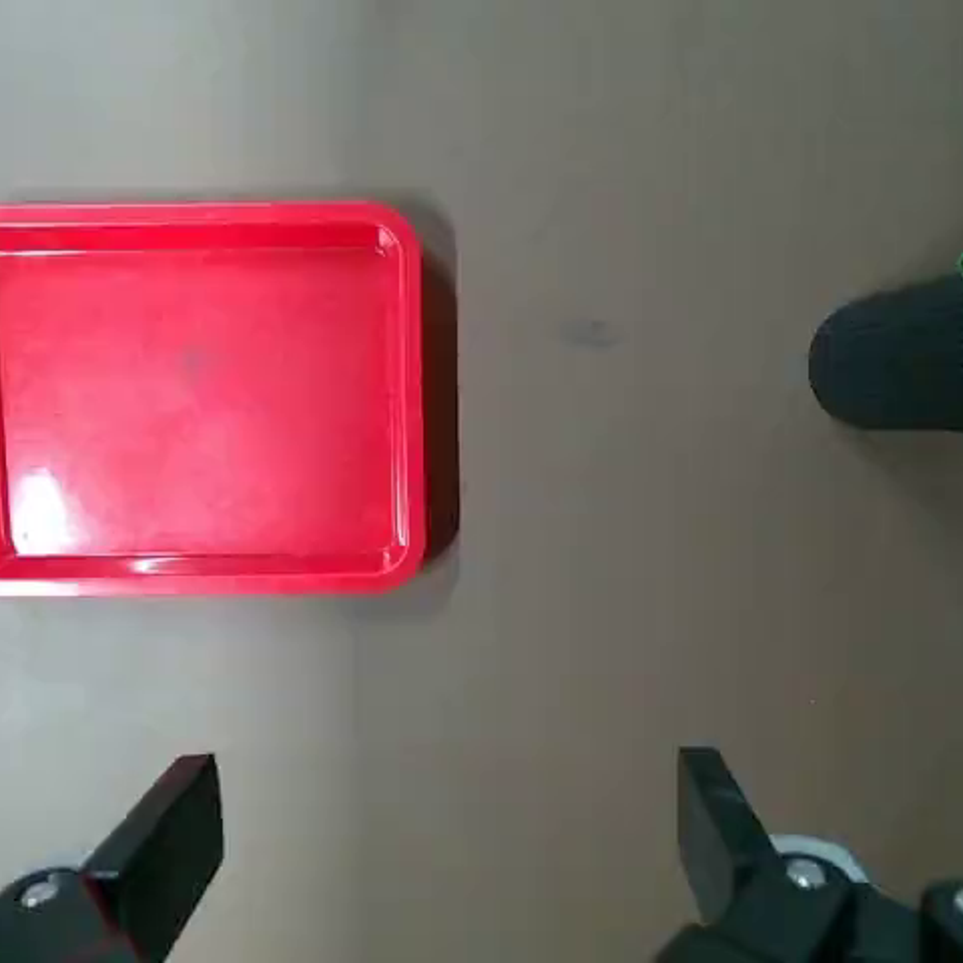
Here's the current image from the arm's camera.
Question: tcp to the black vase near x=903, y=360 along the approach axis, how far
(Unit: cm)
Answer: 29.6

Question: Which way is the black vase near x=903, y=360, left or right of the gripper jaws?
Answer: right

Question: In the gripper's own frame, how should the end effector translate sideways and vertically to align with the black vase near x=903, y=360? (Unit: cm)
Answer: right: 23.7, then up: 9.2

